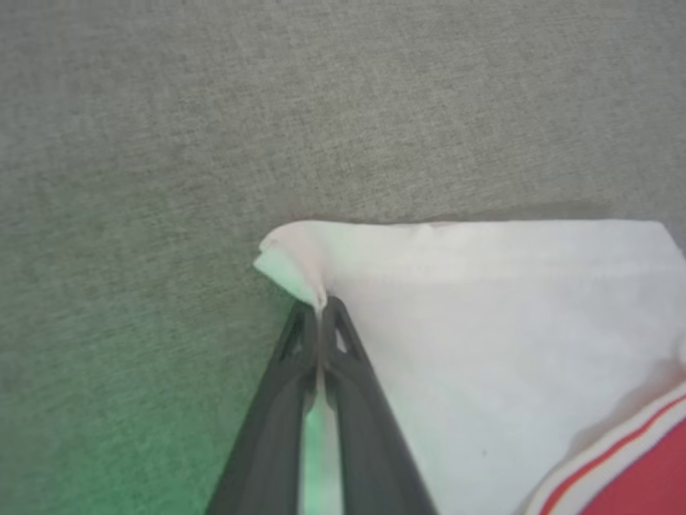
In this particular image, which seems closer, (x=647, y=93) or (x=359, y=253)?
(x=359, y=253)

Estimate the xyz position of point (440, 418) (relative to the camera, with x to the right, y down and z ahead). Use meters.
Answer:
(0.029, 0.049, 0.108)

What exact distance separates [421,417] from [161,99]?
0.121 metres

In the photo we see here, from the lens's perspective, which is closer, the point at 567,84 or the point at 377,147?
the point at 377,147

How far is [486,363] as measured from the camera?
0.111 m

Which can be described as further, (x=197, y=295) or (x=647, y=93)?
(x=647, y=93)

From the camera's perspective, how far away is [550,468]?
11.6 cm

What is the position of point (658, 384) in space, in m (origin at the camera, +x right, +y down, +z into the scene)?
(0.114, 0.046, 0.128)

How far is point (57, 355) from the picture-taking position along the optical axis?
3.44 inches

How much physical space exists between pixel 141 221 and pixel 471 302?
0.100 meters

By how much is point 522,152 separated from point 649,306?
0.236 ft

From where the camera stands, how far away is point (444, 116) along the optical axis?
0.121 metres

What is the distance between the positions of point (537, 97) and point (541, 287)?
7.3 centimetres

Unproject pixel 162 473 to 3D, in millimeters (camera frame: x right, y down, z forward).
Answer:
(-50, 60, 95)

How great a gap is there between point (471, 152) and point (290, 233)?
7.0 cm

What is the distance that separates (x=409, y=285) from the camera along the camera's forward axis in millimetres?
105

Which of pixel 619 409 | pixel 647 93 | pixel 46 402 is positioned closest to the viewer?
pixel 46 402

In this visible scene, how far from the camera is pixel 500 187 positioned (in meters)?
0.125

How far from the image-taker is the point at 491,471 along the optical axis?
0.111m

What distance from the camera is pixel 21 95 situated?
8.6 centimetres

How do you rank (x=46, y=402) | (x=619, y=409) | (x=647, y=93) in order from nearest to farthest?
(x=46, y=402), (x=619, y=409), (x=647, y=93)

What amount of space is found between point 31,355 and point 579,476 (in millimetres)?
165

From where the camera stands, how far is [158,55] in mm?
96
